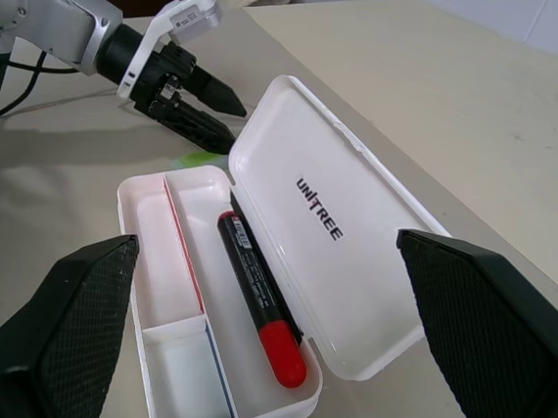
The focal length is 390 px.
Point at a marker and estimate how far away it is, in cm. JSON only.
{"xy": [258, 298], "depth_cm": 21.7}
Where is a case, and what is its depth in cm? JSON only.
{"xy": [226, 303], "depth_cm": 23.2}
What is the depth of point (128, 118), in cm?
38.4
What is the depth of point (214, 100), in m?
0.373
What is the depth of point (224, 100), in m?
0.375
